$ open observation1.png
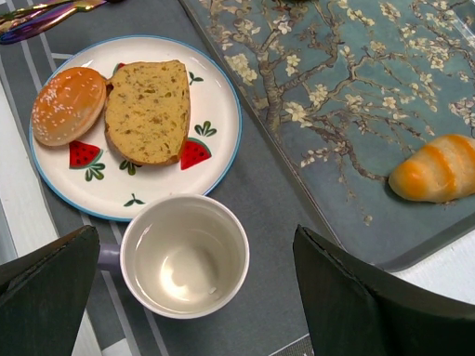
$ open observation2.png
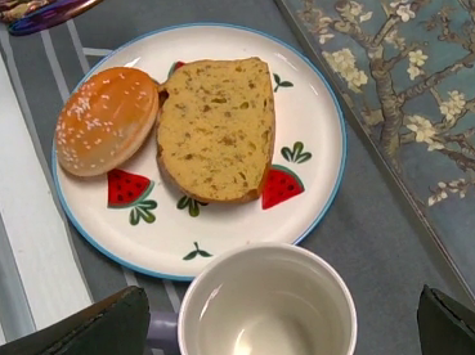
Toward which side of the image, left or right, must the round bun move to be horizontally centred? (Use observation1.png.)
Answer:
right
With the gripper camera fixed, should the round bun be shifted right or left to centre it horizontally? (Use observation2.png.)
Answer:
right
